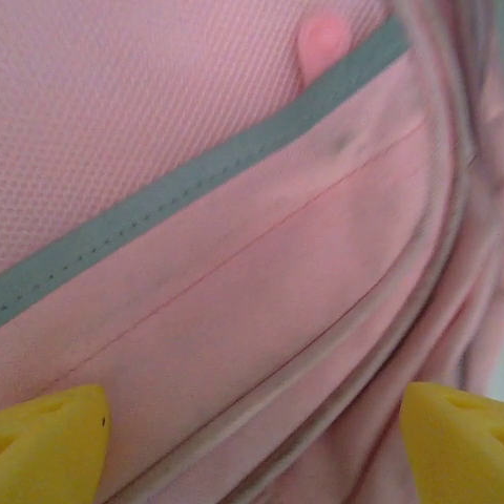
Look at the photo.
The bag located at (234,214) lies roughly two inches from the fingertips.
